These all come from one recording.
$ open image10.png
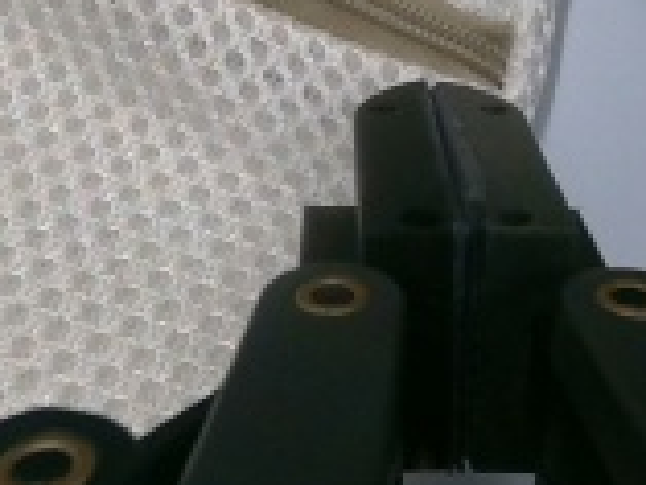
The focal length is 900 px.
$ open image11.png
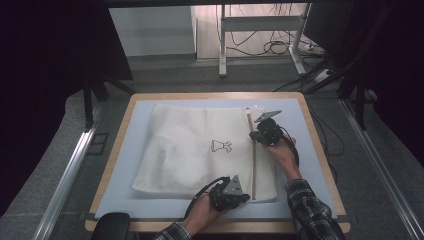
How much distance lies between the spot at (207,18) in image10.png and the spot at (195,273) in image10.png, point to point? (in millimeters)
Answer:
Approximately 34 mm.
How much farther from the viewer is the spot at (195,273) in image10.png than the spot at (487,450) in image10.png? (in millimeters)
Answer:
Approximately 24 mm.
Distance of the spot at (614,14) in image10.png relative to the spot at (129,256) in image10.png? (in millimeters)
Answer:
Approximately 77 mm.
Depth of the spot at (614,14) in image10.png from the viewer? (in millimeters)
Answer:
Approximately 128 mm.
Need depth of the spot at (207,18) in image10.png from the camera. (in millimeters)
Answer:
Approximately 115 mm.
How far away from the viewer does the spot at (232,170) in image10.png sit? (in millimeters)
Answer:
Approximately 111 mm.
